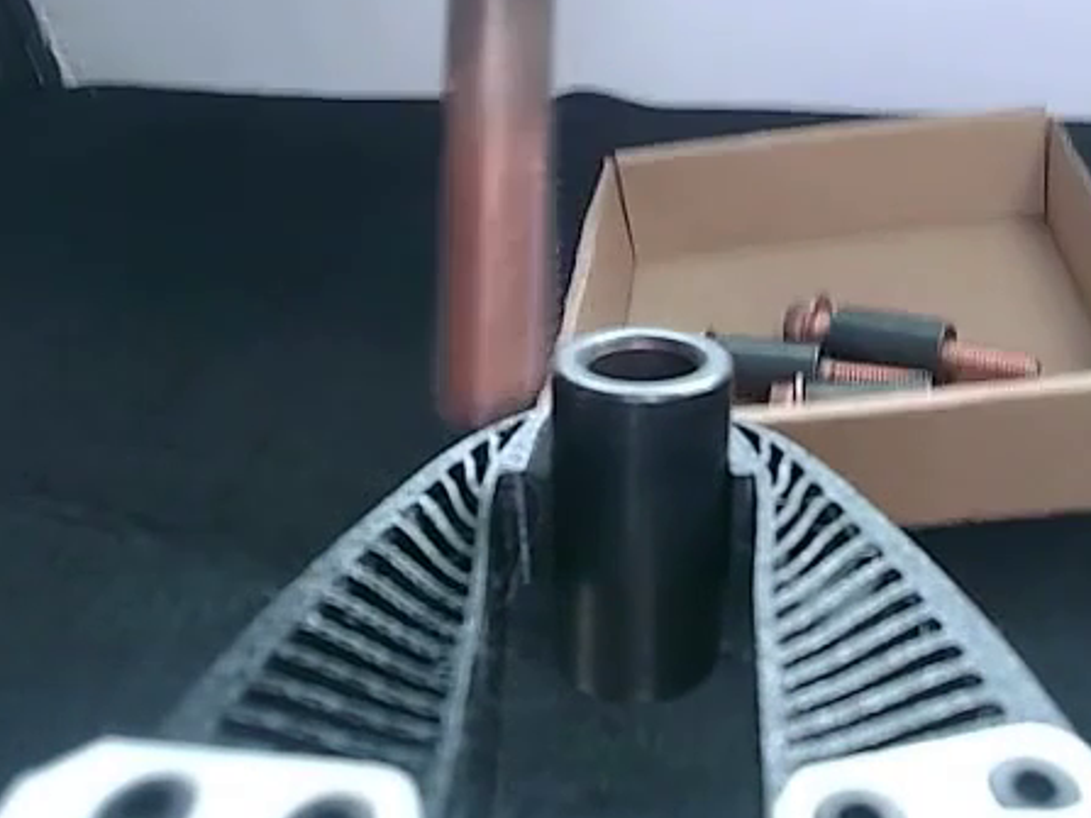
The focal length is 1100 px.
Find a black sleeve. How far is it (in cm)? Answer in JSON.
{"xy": [640, 504], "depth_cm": 11.3}
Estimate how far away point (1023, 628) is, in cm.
24.8
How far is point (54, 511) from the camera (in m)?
0.33
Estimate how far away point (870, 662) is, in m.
0.09
